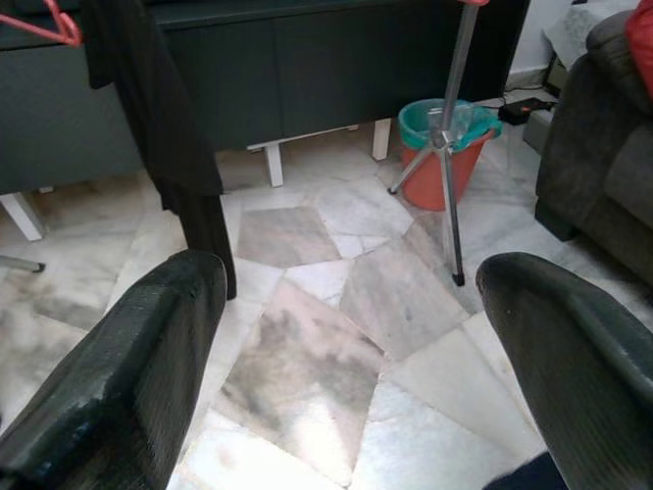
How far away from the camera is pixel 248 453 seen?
76.8 cm

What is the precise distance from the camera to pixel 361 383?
2.844ft

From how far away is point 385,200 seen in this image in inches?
51.23

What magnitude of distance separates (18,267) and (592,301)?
1.250 metres

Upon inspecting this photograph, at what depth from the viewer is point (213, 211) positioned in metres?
0.792

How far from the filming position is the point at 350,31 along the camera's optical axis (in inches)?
39.79

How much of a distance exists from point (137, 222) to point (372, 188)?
0.738 metres

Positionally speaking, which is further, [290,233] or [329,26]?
[290,233]

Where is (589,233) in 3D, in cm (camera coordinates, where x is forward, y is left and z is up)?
(104.8, -65.3, 2.5)

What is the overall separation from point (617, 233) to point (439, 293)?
0.436m

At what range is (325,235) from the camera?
3.898ft

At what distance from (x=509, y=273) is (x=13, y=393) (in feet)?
3.540

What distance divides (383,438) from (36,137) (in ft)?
3.250

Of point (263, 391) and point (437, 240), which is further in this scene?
point (437, 240)

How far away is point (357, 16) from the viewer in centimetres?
99.3

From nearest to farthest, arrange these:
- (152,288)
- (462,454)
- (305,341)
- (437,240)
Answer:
(152,288) → (462,454) → (305,341) → (437,240)

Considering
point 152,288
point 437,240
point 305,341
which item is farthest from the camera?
point 437,240

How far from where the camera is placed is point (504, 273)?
0.093m

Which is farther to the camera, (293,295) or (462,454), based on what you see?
(293,295)

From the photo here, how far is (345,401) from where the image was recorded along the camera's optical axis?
0.838m

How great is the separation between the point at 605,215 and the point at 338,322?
687mm

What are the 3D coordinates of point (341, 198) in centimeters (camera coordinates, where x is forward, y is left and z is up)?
(130.7, -2.6, 14.1)

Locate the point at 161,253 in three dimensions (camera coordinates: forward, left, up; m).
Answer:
(1.139, 0.475, -0.029)
